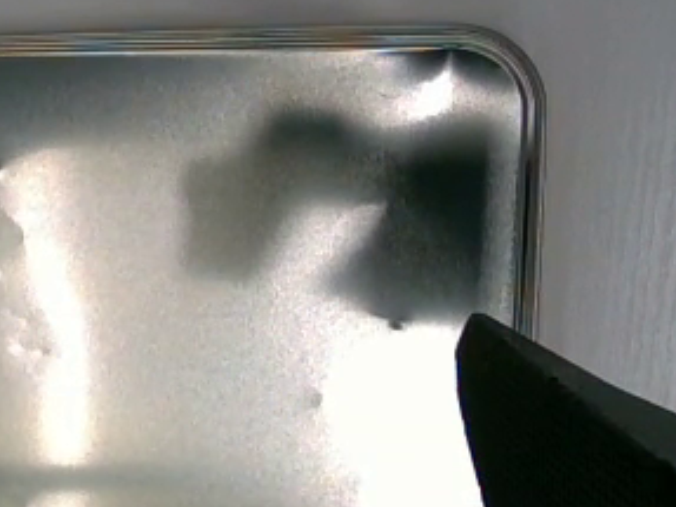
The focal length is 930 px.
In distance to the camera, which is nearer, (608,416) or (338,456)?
(608,416)

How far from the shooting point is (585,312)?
247 millimetres

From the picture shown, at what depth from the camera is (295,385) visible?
0.263m

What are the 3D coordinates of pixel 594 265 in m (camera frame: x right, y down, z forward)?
(0.063, 0.003, 0.244)

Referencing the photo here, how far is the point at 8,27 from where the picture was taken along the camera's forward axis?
259mm

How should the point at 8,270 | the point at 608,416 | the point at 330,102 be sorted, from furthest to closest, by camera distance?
the point at 8,270, the point at 330,102, the point at 608,416

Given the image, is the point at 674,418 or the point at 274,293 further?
the point at 274,293

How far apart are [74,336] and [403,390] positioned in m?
0.099

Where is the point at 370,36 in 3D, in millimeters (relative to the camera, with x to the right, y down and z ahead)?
(8, -57, 243)

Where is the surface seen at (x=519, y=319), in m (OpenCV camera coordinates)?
(0.046, 0.017, 0.249)

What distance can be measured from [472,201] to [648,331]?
0.176 ft

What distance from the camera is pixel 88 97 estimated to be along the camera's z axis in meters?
0.258

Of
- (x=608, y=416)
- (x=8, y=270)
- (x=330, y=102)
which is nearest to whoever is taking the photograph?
(x=608, y=416)

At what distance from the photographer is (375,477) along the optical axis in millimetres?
264

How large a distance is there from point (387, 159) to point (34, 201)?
4.14 inches

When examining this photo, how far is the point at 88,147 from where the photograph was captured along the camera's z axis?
10.25 inches

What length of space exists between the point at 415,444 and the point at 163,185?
10.0cm

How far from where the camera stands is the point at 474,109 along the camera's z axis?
0.794 feet

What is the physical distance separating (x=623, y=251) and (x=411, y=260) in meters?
0.052

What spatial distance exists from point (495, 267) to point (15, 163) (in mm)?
141

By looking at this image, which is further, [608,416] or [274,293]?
[274,293]

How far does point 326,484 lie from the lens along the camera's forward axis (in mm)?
266

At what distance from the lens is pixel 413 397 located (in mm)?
258
